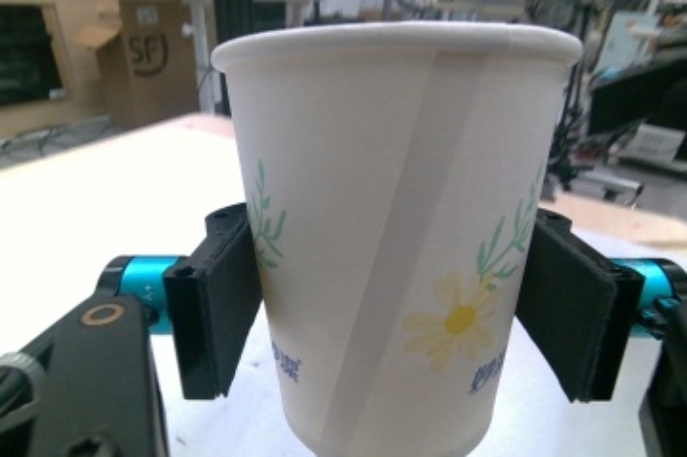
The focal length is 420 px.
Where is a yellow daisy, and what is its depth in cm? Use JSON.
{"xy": [454, 333], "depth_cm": 6.5}
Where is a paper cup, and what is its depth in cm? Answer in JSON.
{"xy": [395, 115], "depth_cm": 5.4}
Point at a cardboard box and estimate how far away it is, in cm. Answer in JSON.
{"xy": [138, 43], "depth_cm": 199.9}
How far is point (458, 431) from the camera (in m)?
0.076
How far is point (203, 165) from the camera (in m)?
0.375
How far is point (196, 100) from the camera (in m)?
2.338
